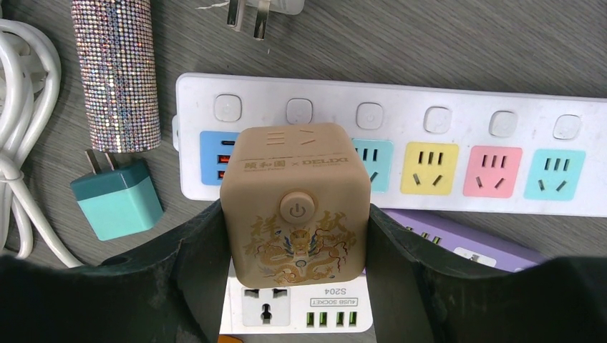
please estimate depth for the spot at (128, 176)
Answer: 0.196 meters.
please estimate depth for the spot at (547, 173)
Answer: 0.198 meters.
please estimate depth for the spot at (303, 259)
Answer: 0.125 meters.
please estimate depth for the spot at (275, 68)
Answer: 0.203 meters.
